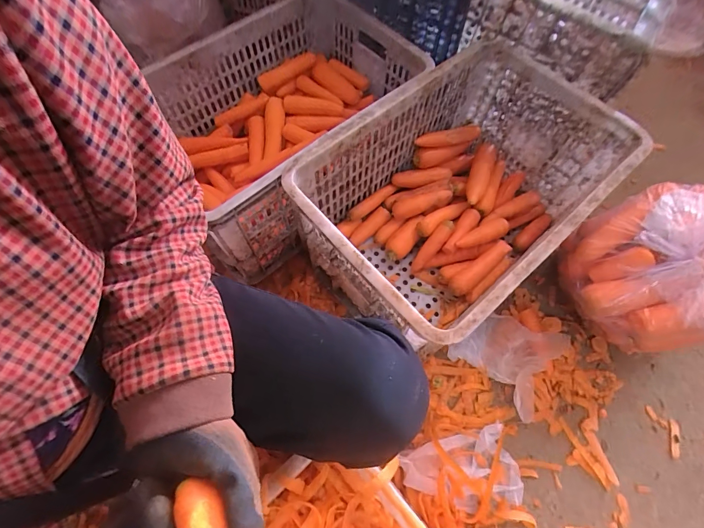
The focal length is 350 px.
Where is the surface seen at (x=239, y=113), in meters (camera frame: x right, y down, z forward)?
(-0.248, -0.333, 0.781)

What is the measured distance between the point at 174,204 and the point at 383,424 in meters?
0.264

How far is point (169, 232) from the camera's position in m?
0.318

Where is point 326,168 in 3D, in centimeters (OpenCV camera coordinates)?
(-4.1, -15.5, 57.5)

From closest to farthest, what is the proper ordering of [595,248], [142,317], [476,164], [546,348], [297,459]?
[142,317] < [297,459] < [595,248] < [546,348] < [476,164]

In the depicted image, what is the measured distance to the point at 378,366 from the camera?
11.26 inches

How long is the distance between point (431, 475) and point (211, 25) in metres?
0.941

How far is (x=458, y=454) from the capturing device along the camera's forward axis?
2.009 feet

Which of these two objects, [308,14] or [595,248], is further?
[308,14]

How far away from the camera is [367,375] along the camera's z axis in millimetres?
283

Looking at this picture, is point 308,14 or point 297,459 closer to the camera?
point 297,459

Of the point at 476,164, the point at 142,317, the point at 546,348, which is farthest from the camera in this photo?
the point at 476,164

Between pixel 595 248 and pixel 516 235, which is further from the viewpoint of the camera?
pixel 516 235

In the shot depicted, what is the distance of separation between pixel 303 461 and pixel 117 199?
1.011 feet

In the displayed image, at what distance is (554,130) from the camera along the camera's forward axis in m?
0.688

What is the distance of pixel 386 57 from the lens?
0.717m

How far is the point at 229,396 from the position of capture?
0.284 m

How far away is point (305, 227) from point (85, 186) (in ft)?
1.241

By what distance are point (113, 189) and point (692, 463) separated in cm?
93.4

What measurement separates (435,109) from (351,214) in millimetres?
262

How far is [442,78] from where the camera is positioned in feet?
2.047

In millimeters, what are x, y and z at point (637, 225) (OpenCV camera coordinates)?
(410, -55, 508)

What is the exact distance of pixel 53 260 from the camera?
228mm
